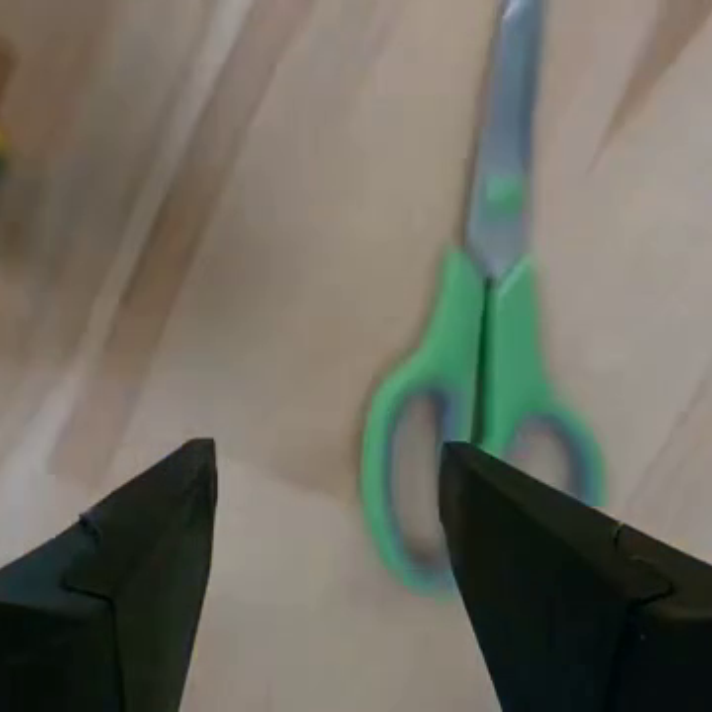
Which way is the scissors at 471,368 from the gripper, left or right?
Right.

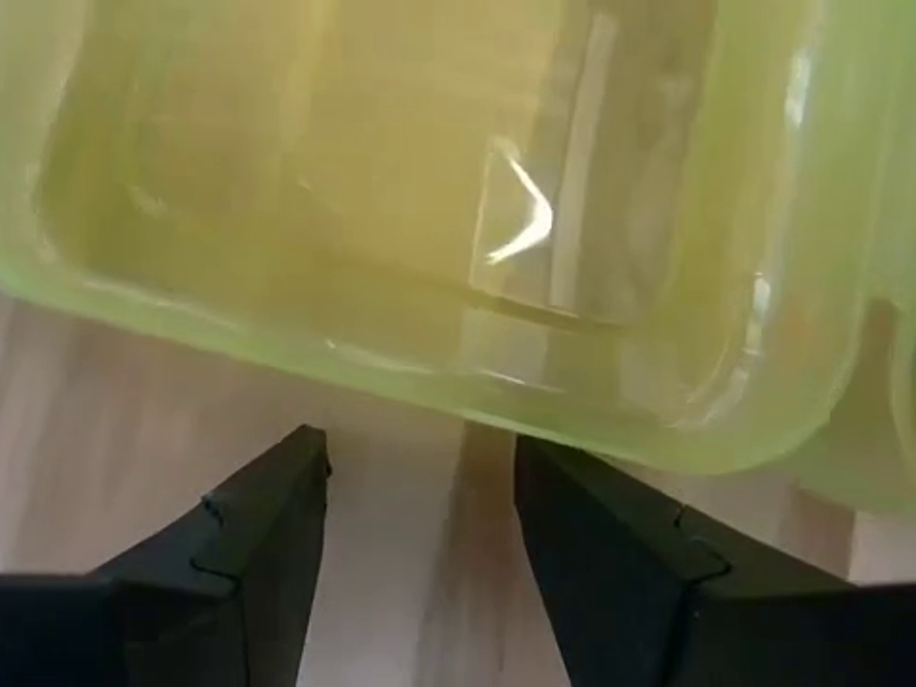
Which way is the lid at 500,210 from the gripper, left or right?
Right.

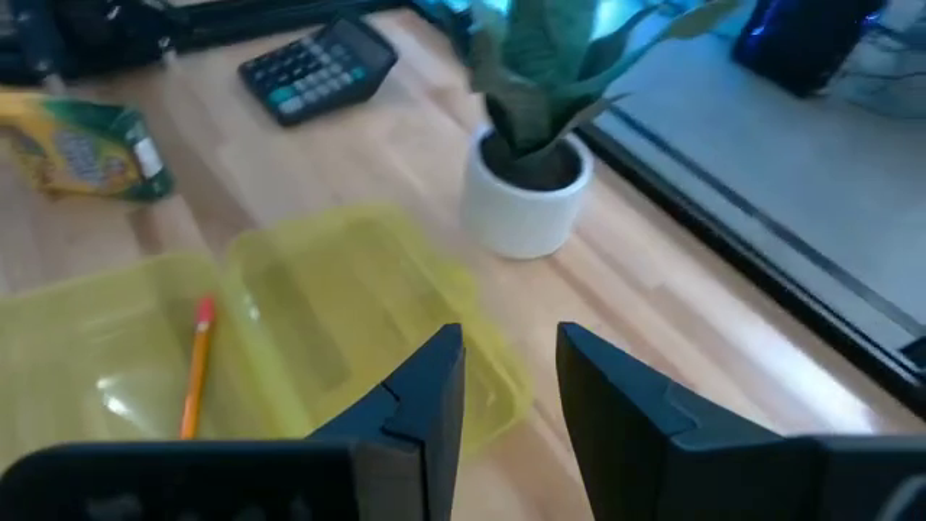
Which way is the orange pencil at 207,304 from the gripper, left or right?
Left.

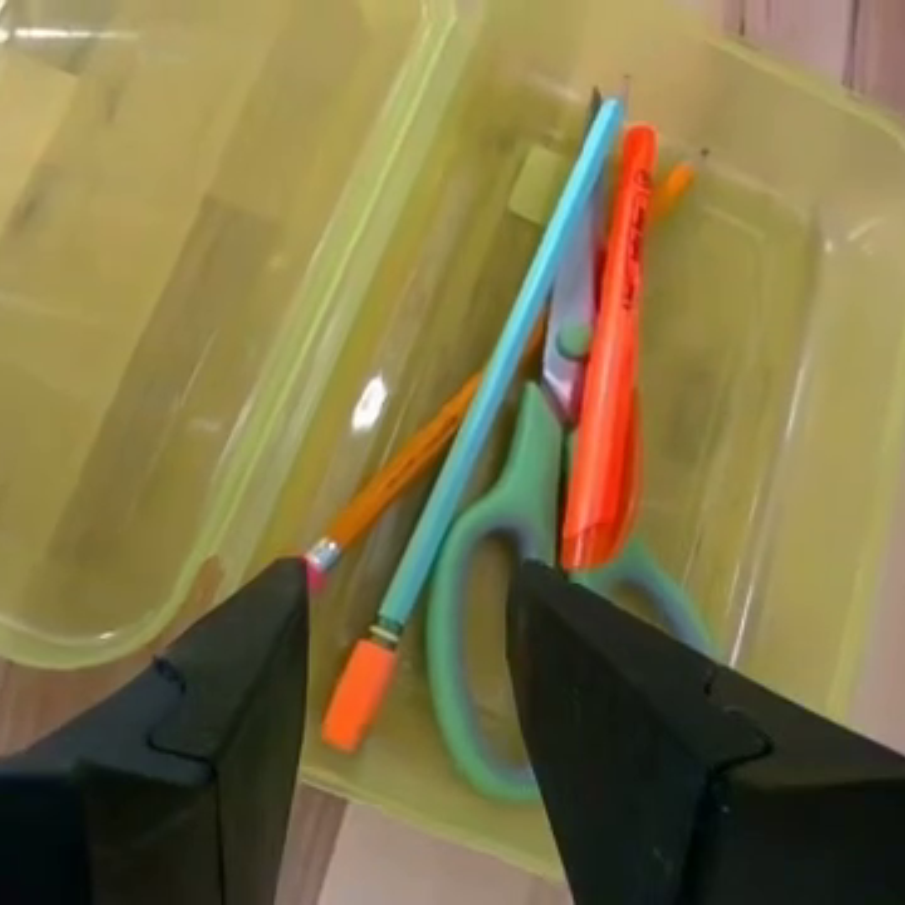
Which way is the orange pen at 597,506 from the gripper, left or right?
Right.

